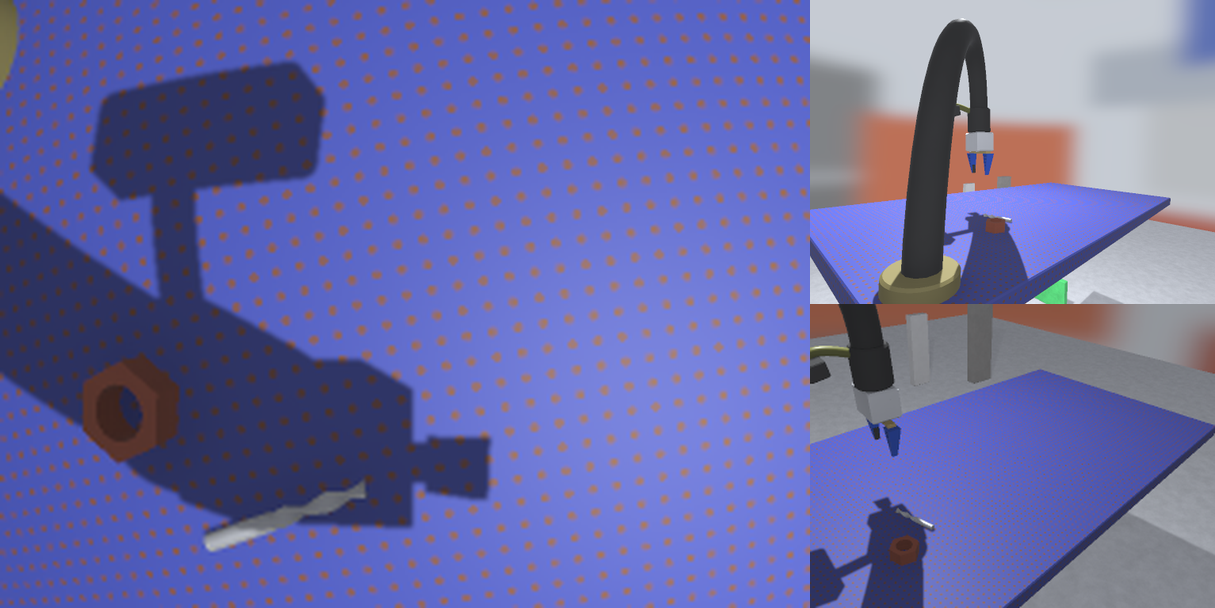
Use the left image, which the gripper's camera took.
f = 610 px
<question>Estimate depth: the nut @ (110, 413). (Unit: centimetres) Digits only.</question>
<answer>25.3</answer>
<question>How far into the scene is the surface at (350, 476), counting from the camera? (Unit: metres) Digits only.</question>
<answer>0.248</answer>
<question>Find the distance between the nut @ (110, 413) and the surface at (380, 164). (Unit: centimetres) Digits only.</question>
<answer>15.8</answer>
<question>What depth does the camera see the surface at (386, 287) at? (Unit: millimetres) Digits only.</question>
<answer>245</answer>
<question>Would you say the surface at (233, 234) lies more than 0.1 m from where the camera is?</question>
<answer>Yes</answer>
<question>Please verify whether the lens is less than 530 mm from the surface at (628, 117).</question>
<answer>Yes</answer>
